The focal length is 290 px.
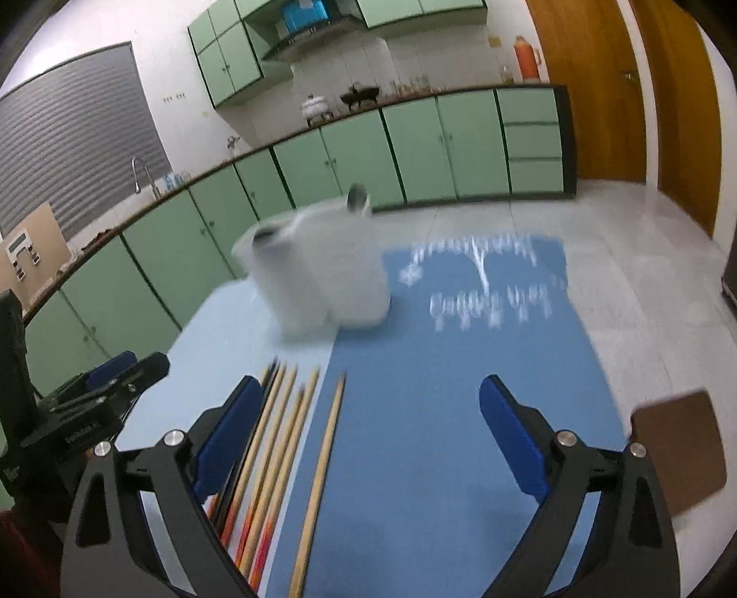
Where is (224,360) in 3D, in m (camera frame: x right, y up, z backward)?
(-0.191, -0.081, -0.340)

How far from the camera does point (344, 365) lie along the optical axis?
0.915 feet

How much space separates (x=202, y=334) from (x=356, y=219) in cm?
33.1

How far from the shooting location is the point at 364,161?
1839 millimetres

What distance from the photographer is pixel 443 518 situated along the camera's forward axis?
5.55 inches

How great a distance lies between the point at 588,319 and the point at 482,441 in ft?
3.01

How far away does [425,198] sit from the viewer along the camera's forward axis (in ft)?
6.19

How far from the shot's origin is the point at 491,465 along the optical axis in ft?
0.53

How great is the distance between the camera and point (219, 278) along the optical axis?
1602 millimetres

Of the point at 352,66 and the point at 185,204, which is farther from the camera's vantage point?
the point at 352,66

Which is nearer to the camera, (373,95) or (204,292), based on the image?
(204,292)

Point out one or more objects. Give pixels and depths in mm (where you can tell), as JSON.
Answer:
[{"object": "dark blue mat", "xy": [464, 370], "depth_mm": 232}, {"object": "white two-compartment utensil holder", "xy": [319, 272], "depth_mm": 284}, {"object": "brown coaster-like square", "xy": [680, 445]}]

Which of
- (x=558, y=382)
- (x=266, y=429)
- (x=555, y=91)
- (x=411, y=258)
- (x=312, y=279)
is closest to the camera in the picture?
(x=558, y=382)

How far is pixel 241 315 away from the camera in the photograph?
41.6cm

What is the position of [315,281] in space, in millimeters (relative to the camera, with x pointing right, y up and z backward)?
(-56, 18, -301)

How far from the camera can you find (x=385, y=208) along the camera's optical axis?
2037 mm

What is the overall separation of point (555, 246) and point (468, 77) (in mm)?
2066

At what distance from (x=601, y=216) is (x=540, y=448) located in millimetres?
1850
